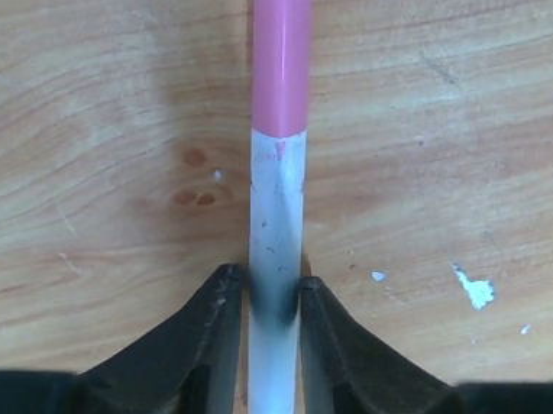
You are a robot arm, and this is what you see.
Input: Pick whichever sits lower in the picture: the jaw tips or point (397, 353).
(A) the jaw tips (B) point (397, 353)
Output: B
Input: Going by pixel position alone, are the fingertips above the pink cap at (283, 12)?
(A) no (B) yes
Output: A
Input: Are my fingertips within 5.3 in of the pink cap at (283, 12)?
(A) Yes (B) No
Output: A
